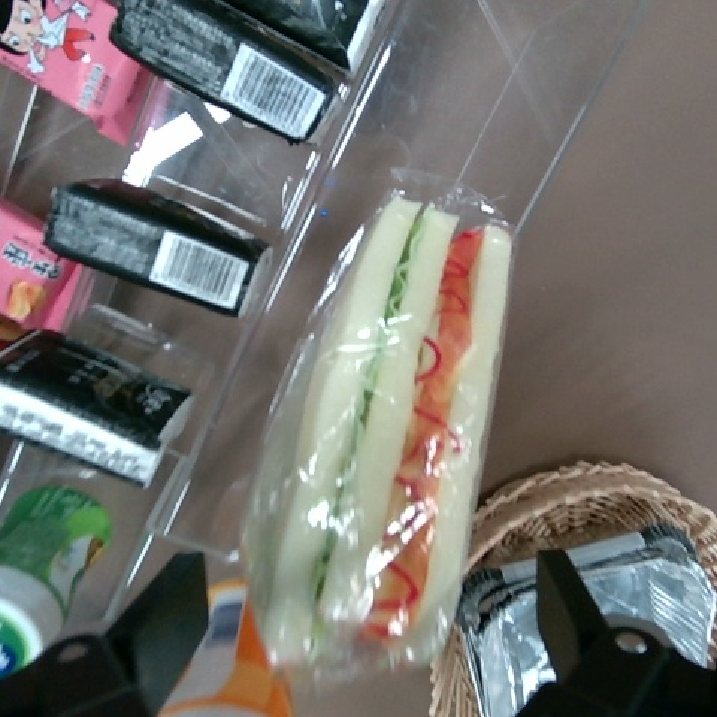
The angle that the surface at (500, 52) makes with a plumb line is 90 deg.
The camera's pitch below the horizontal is 72 deg.
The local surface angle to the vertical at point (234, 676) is 7 deg.
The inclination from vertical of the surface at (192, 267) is 84 deg.
